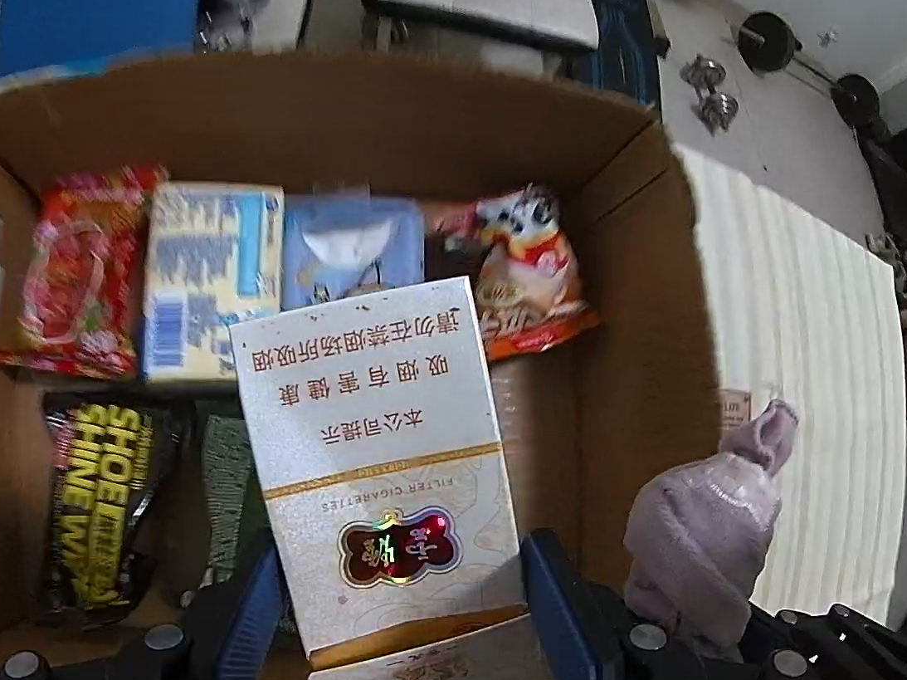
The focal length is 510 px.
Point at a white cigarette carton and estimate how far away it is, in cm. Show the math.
Location: (377, 444)
Endpoints: (276, 545), (512, 495)
Span in the image = √((512 - 276)² + (545 - 495)²) = 241 px
Real span ≈ 5.1 cm
Distance = focal length · real span / span in the image = 510 · 5.1 / 241 = 10.8 cm
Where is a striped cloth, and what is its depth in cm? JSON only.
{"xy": [805, 303], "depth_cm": 34.4}
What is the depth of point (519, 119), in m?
0.196
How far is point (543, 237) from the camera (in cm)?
22.8
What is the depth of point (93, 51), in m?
0.449
